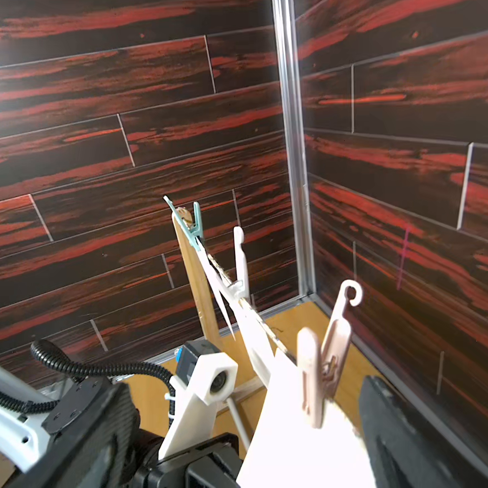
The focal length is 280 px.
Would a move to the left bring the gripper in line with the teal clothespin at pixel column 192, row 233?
yes
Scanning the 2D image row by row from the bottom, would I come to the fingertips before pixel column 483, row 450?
No.
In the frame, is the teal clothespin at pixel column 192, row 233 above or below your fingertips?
Above.
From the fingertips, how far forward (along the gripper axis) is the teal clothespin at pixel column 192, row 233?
About 27.0cm.
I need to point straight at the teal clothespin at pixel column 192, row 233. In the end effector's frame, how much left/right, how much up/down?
6.6cm left, 7.5cm down.
